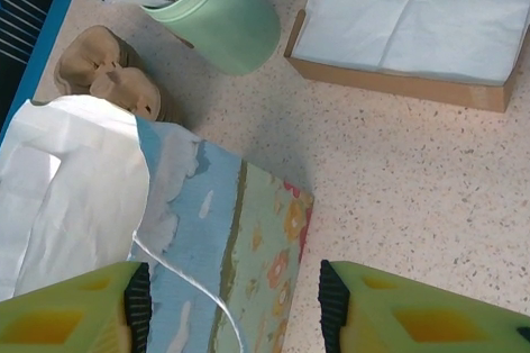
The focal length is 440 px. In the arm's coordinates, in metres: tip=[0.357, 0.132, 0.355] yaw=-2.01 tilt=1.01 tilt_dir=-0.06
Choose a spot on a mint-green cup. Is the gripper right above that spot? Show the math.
Mint-green cup: pixel (224, 16)
Going straight down, the gripper lands at: (442, 314)
Error right in the picture ≈ -0.145 m
Error up in the picture ≈ 0.291 m
Picture right, in the arm's axes = (cos(yaw), sin(yaw)) = (cos(-2.01), sin(-2.01)) = (-0.425, -0.905)
Picture up, in the arm's axes = (-sin(yaw), cos(yaw)) = (0.905, -0.425)
Move = error right × picture right + error up × picture up = -0.145 × (-0.425, -0.905) + 0.291 × (0.905, -0.425) = (0.325, 0.008) m
Target = tip + move = (0.357, 0.132) + (0.325, 0.008) = (0.682, 0.140) m
Length of the move = √(0.325² + 0.008²) = 0.325 m
Lined up (within 0.02 m)? 0.325 ≥ 0.02, so no
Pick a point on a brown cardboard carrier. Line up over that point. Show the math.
Brown cardboard carrier: pixel (481, 97)
Going straight down, the gripper lands at: (442, 314)
Error right in the picture ≈ 0.068 m
Error up in the picture ≈ 0.168 m
Picture right, in the arm's axes = (cos(yaw), sin(yaw)) = (cos(-2.01), sin(-2.01)) = (-0.425, -0.905)
Picture up, in the arm's axes = (-sin(yaw), cos(yaw)) = (0.905, -0.425)
Move = error right × picture right + error up × picture up = 0.068 × (-0.425, -0.905) + 0.168 × (0.905, -0.425) = (0.123, -0.133) m
Target = tip + move = (0.357, 0.132) + (0.123, -0.133) = (0.480, -0.001) m
Length of the move = √(0.123² + (-0.133)²) = 0.181 m
Already lined up (within 0.02 m)? 0.181 ≥ 0.02, so no
